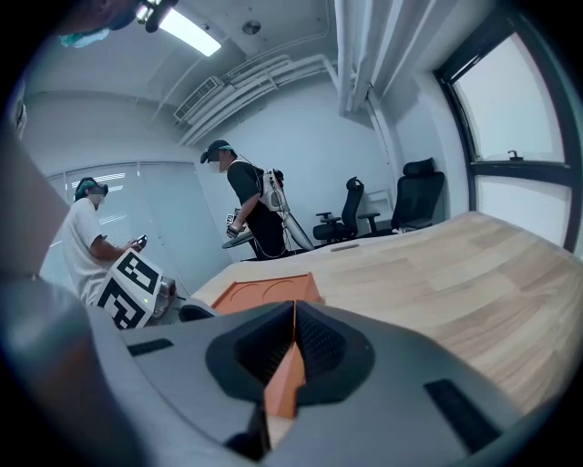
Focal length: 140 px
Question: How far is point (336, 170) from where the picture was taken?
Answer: Approximately 181.3 cm

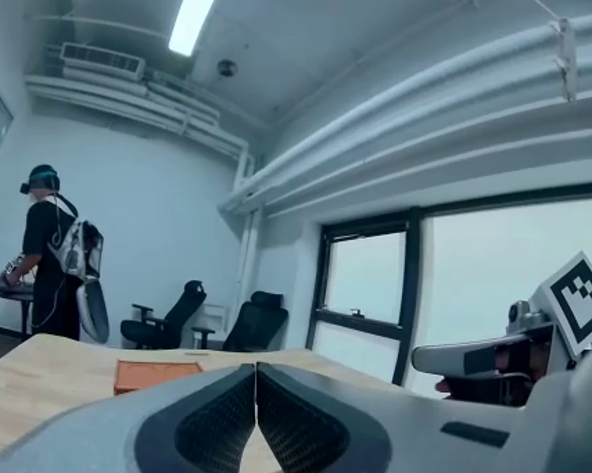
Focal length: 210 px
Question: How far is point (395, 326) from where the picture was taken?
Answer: Approximately 138.1 cm

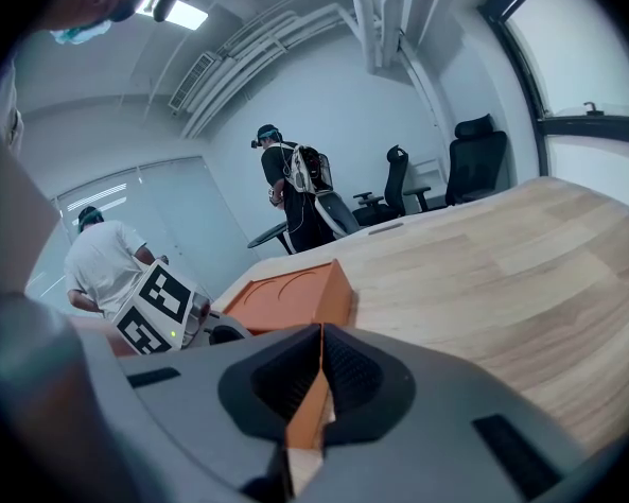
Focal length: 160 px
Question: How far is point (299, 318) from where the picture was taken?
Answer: Approximately 21.5 cm

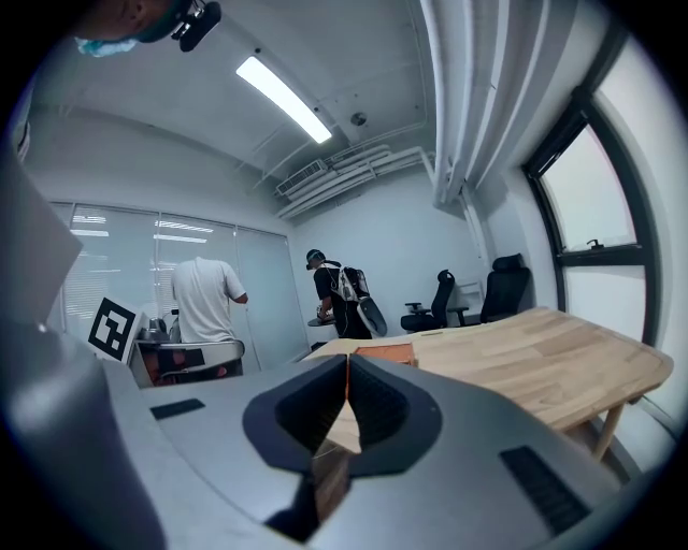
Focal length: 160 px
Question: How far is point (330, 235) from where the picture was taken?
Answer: Approximately 285.4 cm

